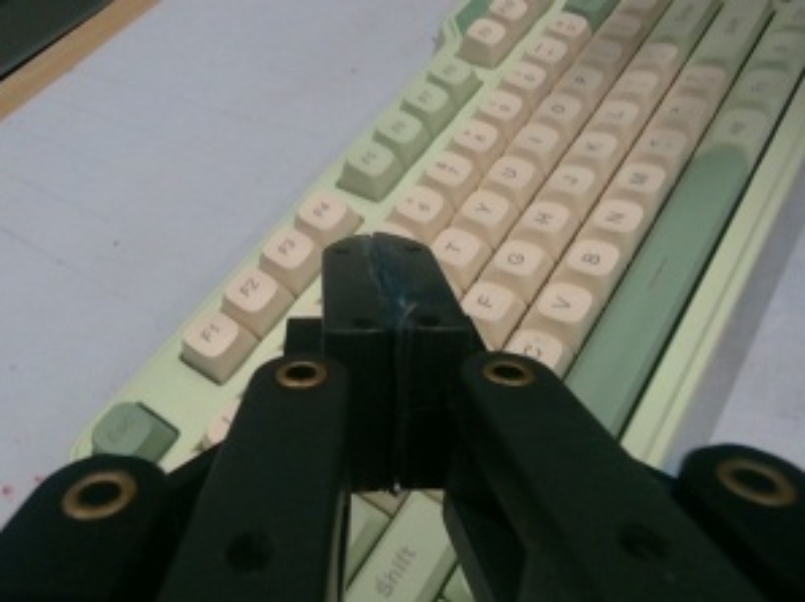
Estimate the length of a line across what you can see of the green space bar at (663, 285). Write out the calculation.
Physical size ~ 1.7 cm
Endpoints: (631, 269), (688, 298)
Size in pixels = sqrt((688 - 631)**2 + (298 - 269)**2) = 64 px
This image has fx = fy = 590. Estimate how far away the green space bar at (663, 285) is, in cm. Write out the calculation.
Distance from the camera = focal length * physical size / size in pixels = 590 * 1.7 / 64 = 15.7 cm
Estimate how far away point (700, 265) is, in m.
0.171
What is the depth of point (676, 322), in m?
0.166
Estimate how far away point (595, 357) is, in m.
0.157
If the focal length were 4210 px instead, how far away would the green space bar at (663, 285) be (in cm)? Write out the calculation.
Distance from the camera = focal length * physical size / size in pixels = 4210 * 1.7 / 64 = 111.8 cm
